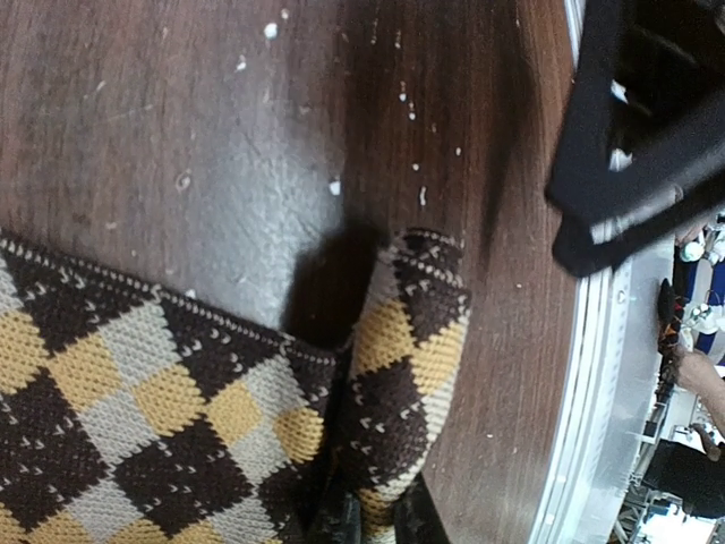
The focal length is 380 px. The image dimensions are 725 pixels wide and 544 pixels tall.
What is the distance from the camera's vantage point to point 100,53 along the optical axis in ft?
0.162

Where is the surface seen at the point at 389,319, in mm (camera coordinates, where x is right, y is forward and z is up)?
(3, 73, -7)

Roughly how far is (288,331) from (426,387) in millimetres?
33

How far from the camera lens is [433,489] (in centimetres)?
12.7

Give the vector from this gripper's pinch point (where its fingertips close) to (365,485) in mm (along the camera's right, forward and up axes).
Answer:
(-3, -20, 10)

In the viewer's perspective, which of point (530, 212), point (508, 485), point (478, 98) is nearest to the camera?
point (478, 98)

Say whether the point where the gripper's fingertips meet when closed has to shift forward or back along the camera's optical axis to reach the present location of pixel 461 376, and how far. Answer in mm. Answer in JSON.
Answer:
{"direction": "forward", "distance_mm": 36}

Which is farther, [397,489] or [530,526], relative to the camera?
[530,526]

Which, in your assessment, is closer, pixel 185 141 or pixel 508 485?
pixel 185 141

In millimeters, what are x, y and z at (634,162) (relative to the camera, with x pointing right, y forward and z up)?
(54, 63, 25)

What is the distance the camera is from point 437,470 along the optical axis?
127 millimetres

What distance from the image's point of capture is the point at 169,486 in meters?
0.061

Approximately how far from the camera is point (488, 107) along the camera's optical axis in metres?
0.126

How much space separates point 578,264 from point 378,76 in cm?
8.6

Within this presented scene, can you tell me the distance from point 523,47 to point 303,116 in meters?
0.127

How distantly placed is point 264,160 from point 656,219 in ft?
0.401

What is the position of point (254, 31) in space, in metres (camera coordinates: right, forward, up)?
(-0.026, 0.069, 0.055)

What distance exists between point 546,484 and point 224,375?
0.237 m

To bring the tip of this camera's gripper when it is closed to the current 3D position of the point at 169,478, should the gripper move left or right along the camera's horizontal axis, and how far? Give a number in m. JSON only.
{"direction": "left", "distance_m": 0.041}

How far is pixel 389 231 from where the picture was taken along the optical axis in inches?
3.94

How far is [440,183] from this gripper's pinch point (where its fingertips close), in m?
0.087

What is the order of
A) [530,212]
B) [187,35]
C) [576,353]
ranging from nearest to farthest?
[187,35] → [530,212] → [576,353]

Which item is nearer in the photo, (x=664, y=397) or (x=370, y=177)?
(x=370, y=177)

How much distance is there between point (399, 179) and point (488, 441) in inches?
4.54

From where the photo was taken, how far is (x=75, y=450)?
0.050 meters

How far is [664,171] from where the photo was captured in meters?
0.060

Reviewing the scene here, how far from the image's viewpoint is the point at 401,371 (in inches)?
2.85
